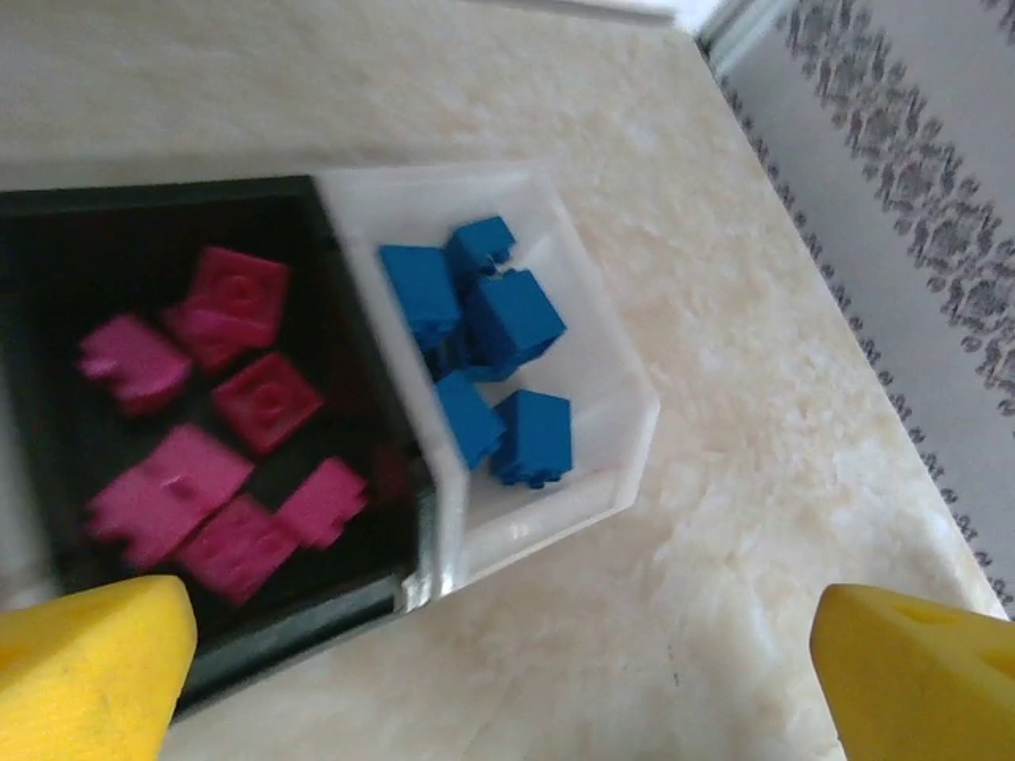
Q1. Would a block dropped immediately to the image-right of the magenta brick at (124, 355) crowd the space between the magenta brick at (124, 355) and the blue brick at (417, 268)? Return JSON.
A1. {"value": "yes"}

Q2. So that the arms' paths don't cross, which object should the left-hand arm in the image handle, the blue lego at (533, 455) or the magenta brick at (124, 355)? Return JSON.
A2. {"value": "the magenta brick"}

